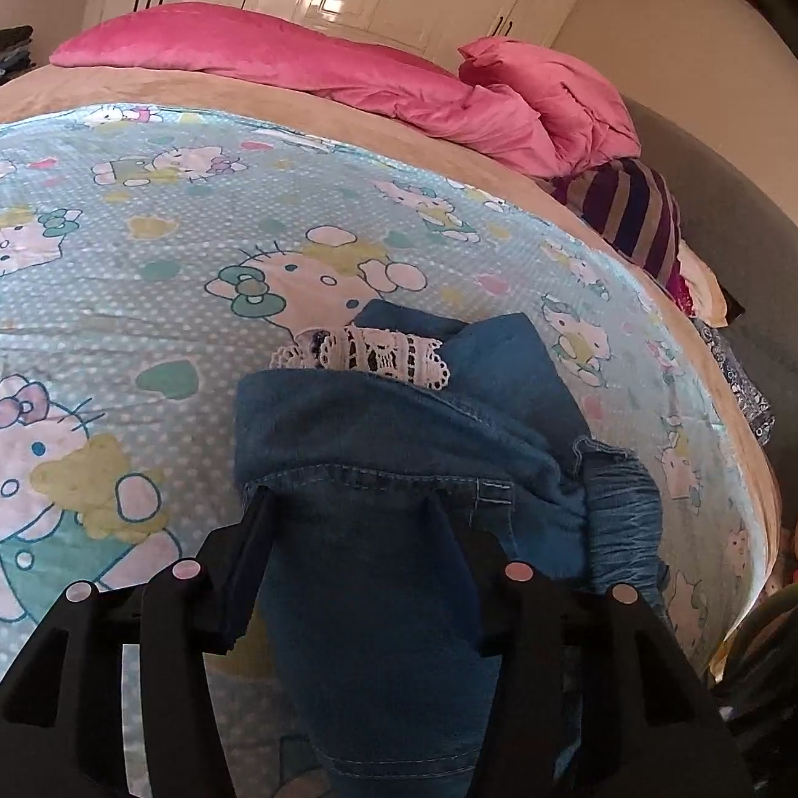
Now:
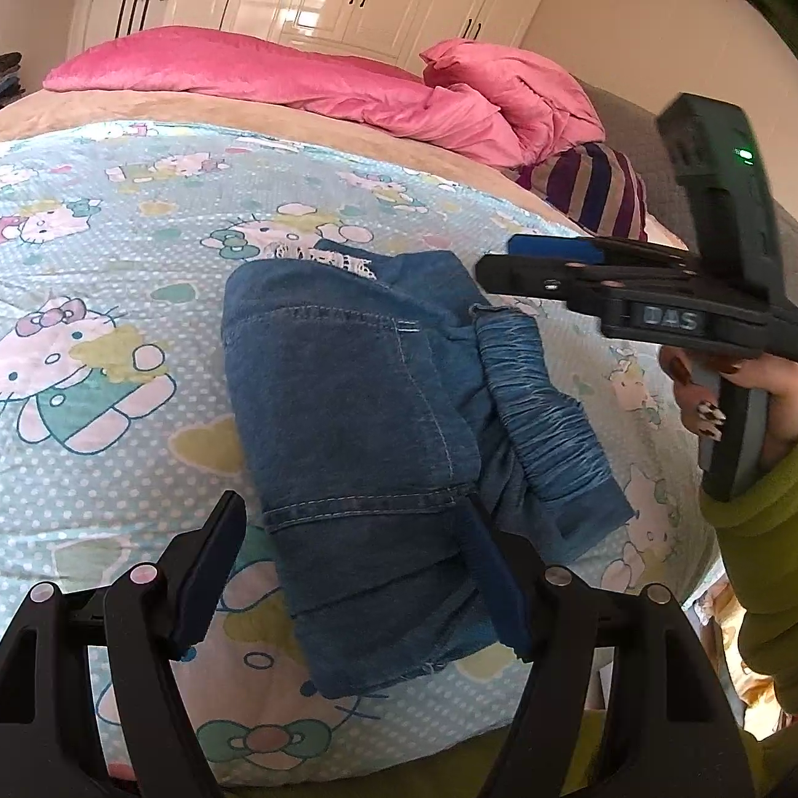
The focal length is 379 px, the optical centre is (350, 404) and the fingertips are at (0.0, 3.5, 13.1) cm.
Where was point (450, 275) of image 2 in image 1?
[536, 366]
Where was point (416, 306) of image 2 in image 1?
[509, 451]
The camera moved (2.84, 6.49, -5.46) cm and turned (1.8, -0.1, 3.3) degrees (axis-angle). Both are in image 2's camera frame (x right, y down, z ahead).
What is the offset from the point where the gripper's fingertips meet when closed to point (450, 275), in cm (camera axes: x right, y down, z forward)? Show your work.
In image 1: (536, 366)
Lens distortion: large, but it has little effect on this depth
Without the rotation = (536, 366) rotated by (-1.8, 0.1, -3.3) degrees = (534, 367)
Disparity in y = 367 − 275 = 92 px
Pixels from centre = 367 − 404 = -37 px
Depth = (focal length × move down − pixels from centre × move ahead) ÷ disparity = (379 × 6.49 − (-37) × (-5.46)) ÷ 92 = (2459.71 − 202.02) ÷ 92 = 2257.69 ÷ 92 = 24.5 cm
Right of the camera ≈ 6.9 cm
Down from the camera ≈ -8.9 cm
Offset = (right, down, depth) − fingertips = (6.9, -8.9, 24.5) − (0.0, 3.5, 13.1) = (6.9, -12.4, 11.4) cm
Is that point where the fingertips would close? no
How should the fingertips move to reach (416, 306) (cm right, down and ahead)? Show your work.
In image 1: (509, 451)
Lens distortion: small
Without the rotation = (509, 451) rotated by (-1.8, 0.1, -3.3) degrees = (513, 454)
Disparity in y = 454 − 306 = 148 px
Pixels from centre = 454 − 404 = 50 px
Depth = (focal length × move down − pixels from centre × move ahead) ÷ disparity = (379 × 6.49 − 50 × (-5.46)) ÷ 148 = (2459.71 − (-273)) ÷ 148 = 2732.71 ÷ 148 = 18.5 cm
Right of the camera ≈ 3.3 cm
Down from the camera ≈ -4.9 cm
Offset = (right, down, depth) − fingertips = (3.3, -4.9, 18.5) − (0.0, 3.5, 13.1) = (3.3, -8.4, 5.4) cm
Is that point where the fingertips would close? no
